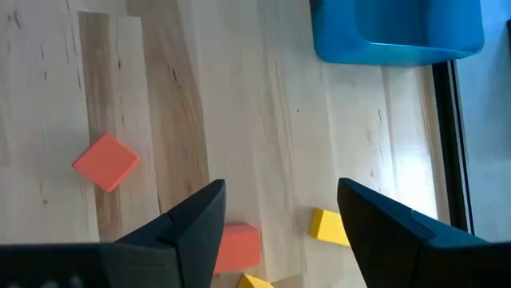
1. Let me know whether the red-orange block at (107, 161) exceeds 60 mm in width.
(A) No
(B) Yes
A
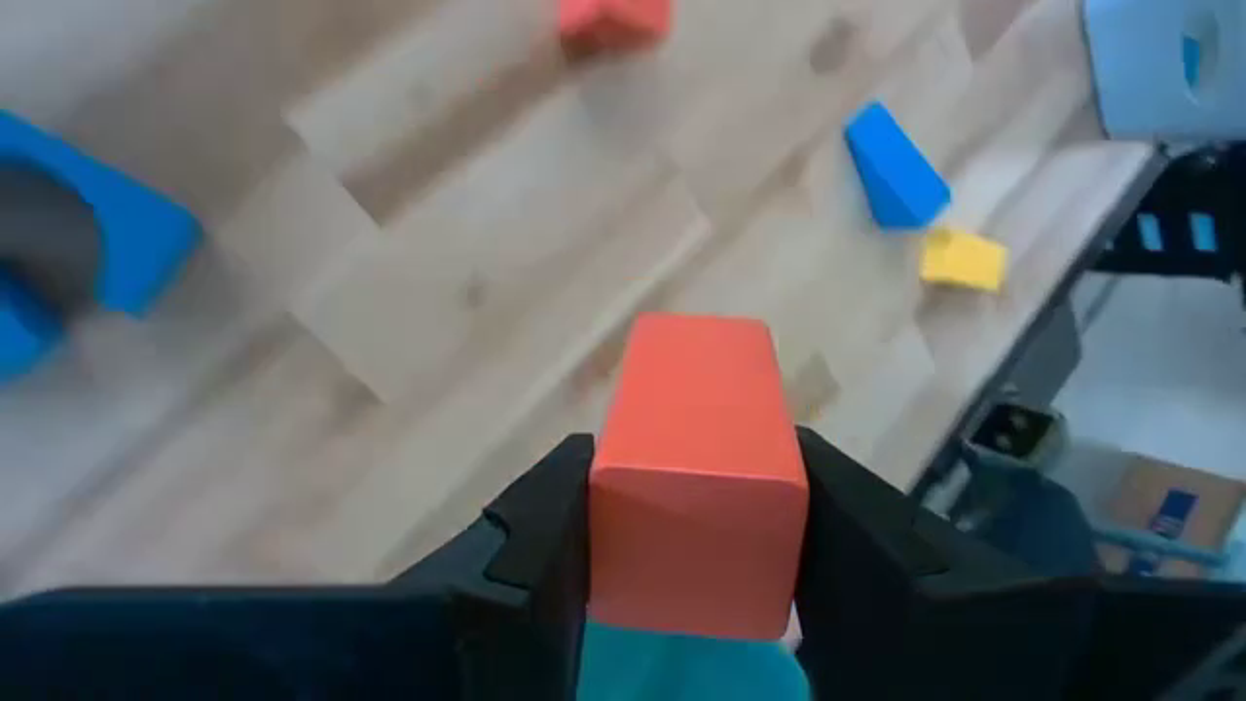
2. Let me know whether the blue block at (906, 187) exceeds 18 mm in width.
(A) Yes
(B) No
A
